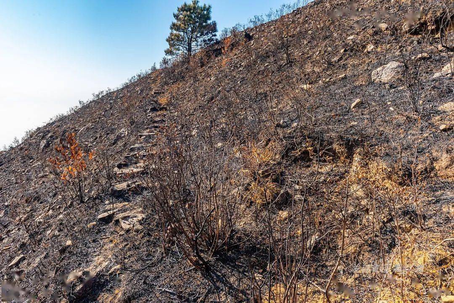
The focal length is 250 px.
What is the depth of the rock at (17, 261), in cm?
313.7
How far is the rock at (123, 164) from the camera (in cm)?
479.7
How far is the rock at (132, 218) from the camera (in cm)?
311.7
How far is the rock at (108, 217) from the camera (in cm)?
337.1
